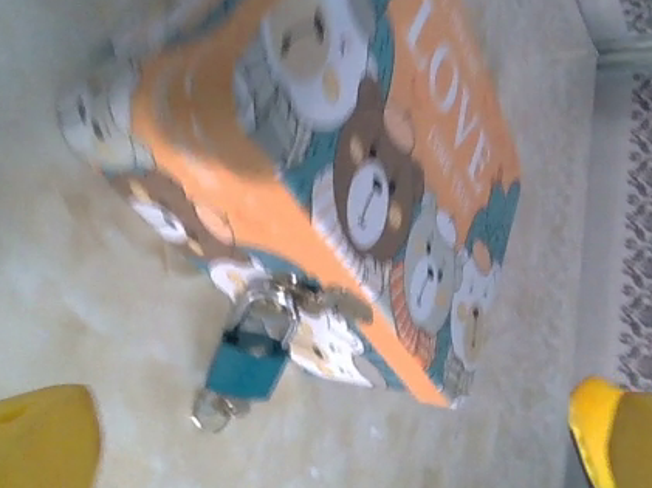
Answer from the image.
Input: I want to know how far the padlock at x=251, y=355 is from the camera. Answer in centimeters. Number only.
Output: 21.6
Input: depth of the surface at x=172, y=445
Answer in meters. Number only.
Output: 0.219
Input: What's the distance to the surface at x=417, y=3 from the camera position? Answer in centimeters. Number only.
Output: 20.3
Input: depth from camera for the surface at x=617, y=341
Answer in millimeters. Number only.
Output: 738
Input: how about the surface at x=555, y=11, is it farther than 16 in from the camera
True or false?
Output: true
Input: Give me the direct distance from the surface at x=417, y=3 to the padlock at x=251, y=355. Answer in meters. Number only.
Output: 0.134
